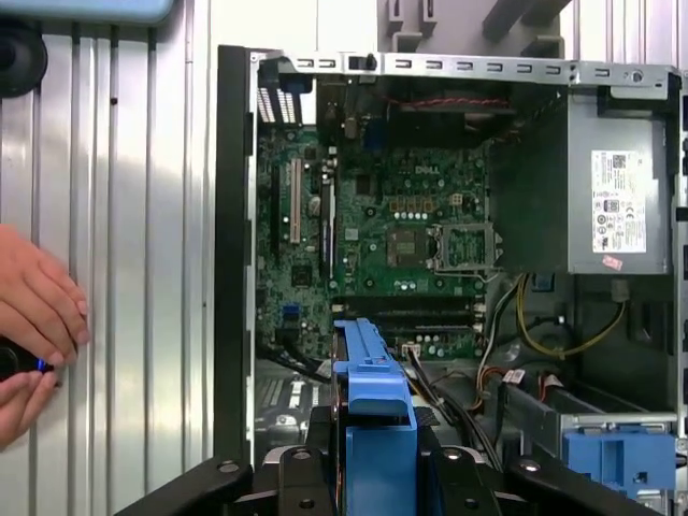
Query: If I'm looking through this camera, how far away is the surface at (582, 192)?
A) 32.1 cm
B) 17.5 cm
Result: A) 32.1 cm
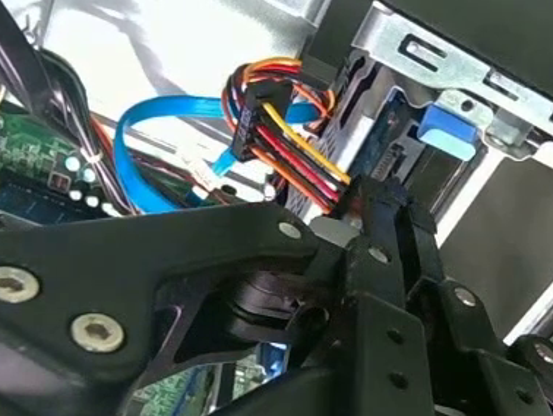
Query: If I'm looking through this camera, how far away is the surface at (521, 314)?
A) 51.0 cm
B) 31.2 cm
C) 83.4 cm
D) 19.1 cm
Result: D) 19.1 cm
